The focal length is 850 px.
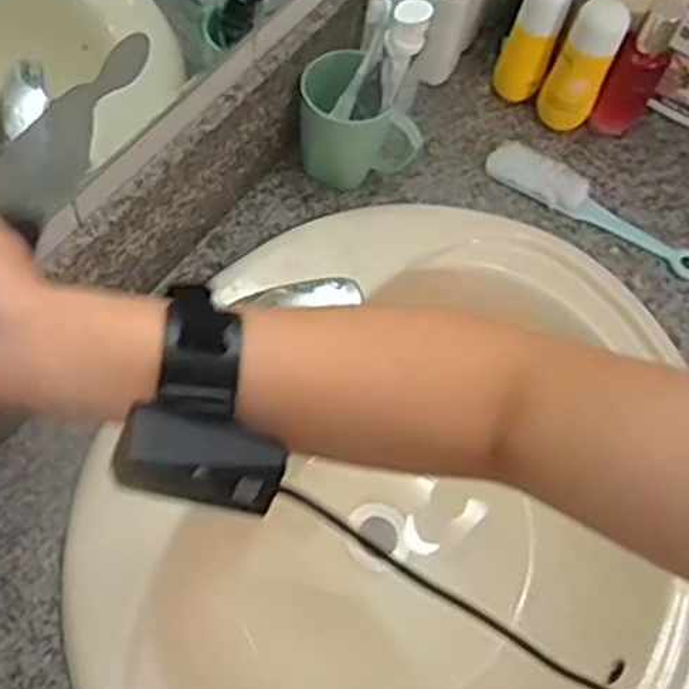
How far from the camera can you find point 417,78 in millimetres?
841

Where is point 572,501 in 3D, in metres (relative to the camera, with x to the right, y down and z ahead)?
(0.090, 0.060, 0.378)

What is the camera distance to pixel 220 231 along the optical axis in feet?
2.51

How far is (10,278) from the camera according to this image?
38.1 centimetres

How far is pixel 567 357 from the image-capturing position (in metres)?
0.39

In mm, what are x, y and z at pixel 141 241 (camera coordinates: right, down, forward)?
(-160, -81, 650)

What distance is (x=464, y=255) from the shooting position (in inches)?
29.33

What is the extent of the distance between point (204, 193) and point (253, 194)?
95 mm

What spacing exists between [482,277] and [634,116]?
253 mm

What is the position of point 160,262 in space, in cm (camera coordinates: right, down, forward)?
(-15.8, -7.1, 71.5)

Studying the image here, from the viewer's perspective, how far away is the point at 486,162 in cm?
82.2

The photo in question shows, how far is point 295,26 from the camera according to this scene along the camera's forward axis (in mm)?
683

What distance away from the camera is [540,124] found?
846mm

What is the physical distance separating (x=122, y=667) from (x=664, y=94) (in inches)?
27.25

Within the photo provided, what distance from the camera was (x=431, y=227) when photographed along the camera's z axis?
0.77 meters
